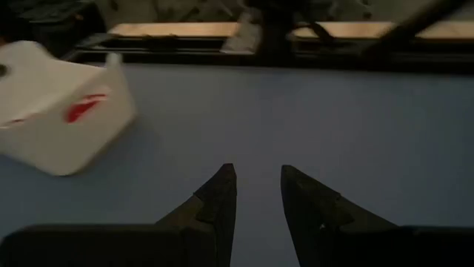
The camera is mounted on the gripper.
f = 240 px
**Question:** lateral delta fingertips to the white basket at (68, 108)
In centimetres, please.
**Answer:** Left by 17.2 centimetres.

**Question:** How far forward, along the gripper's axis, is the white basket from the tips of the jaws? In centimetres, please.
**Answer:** 12.4 centimetres.

